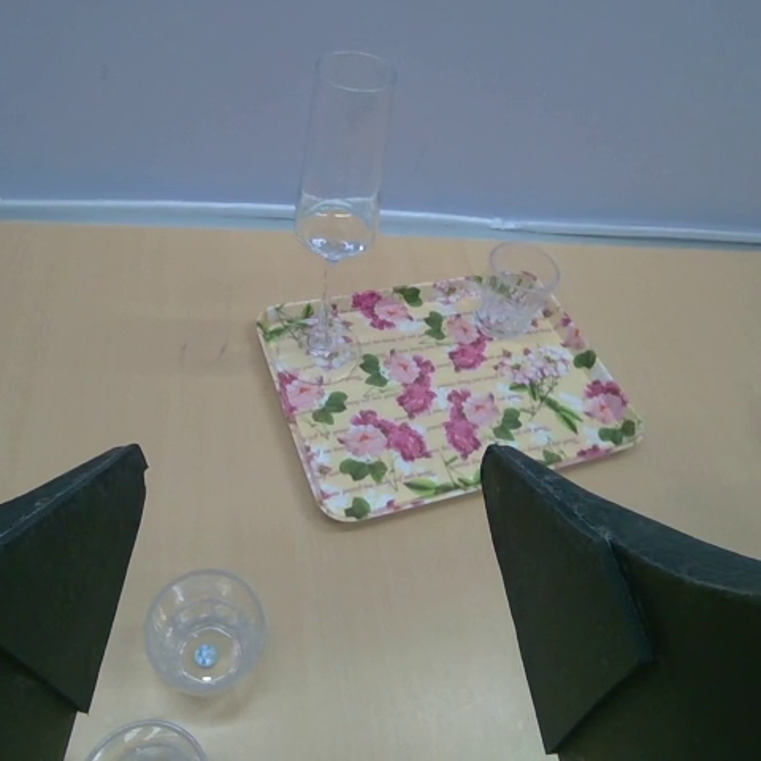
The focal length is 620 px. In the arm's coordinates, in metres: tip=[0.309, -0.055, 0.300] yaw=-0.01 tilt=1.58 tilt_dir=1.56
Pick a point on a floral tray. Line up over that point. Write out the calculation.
Floral tray: pixel (390, 439)
Where the gripper would land: (265, 721)
Error right in the image ≈ 0.086 m
Error up in the image ≈ 0.203 m
Image right, in the arm's axes = (cos(yaw), sin(yaw)) = (cos(-0.01), sin(-0.01)) = (1.000, -0.010)
Image up, in the arm's axes = (-sin(yaw), cos(yaw)) = (0.010, 1.000)
Move = error right * image right + error up * image up = 0.086 * (1.000, -0.010) + 0.203 * (0.010, 1.000) = (0.088, 0.202) m
Target = tip + move = (0.309, -0.055) + (0.088, 0.202) = (0.397, 0.147) m
Length of the move = sqrt(0.088^2 + 0.202^2) = 0.220 m
Lined up already (within 0.02 m)? 0.220 >= 0.02, so no
